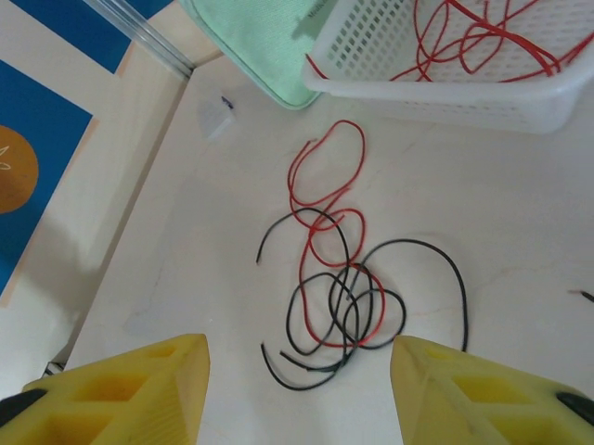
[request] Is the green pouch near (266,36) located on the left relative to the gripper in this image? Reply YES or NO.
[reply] YES
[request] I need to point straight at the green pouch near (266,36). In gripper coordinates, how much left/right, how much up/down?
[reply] 0.04 m left, 0.08 m up
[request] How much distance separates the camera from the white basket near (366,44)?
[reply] approximately 0.41 m
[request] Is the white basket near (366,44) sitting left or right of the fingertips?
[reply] right
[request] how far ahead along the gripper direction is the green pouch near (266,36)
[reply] approximately 0.42 m
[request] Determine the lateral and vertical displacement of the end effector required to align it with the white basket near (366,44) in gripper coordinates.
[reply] 0.08 m right, 0.07 m up
